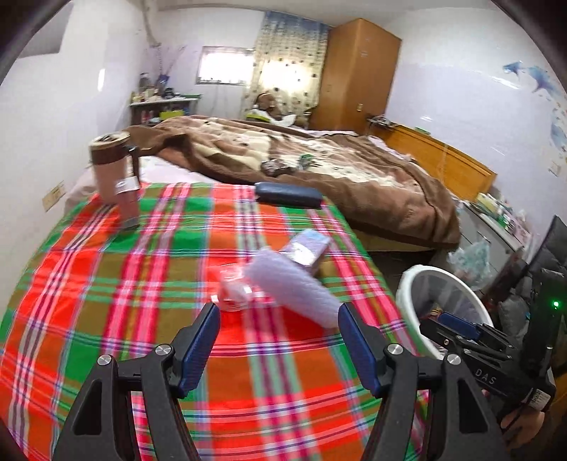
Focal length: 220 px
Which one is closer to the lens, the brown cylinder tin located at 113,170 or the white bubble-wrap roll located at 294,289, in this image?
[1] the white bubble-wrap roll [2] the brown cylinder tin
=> [1] the white bubble-wrap roll
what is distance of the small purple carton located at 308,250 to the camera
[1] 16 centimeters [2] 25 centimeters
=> [2] 25 centimeters
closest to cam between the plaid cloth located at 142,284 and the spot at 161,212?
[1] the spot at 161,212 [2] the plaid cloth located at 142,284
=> [2] the plaid cloth located at 142,284
